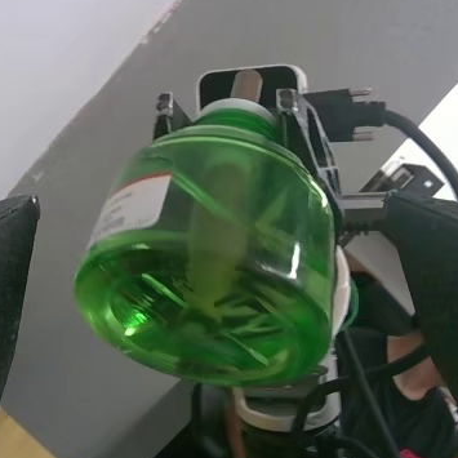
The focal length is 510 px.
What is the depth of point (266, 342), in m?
0.098
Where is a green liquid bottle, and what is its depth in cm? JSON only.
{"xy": [205, 280], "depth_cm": 8.7}
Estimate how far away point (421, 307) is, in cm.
9.1
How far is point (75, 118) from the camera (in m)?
0.701
